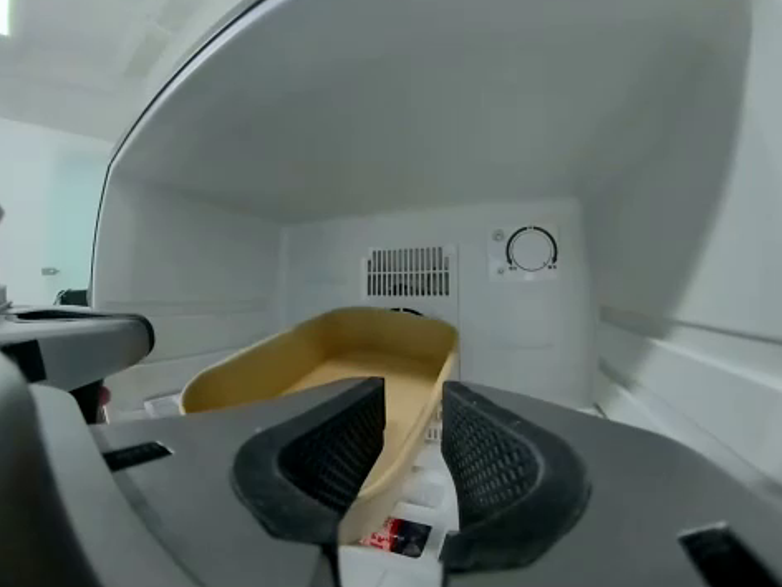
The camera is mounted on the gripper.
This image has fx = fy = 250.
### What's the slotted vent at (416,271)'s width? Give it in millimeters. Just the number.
50

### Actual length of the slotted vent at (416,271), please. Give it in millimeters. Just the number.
89

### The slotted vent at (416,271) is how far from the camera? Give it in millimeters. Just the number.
253

